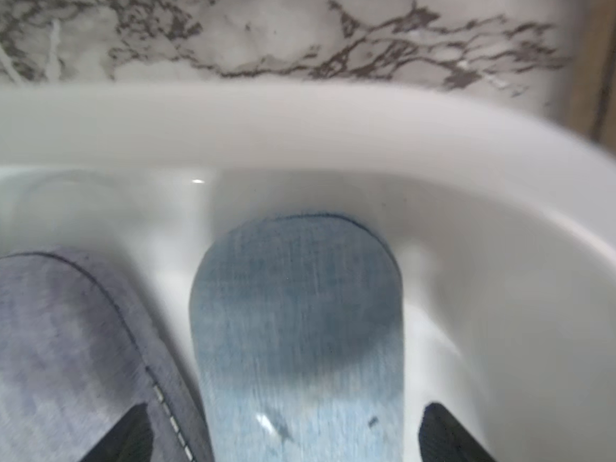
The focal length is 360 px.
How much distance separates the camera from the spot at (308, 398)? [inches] 3.6 inches
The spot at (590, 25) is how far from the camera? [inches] 3.5 inches
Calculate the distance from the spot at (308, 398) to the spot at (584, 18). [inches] 4.3 inches
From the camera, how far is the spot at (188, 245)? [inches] 4.4 inches
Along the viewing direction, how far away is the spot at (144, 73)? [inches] 3.8 inches
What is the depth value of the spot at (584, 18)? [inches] 3.6 inches
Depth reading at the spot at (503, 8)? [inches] 3.5 inches
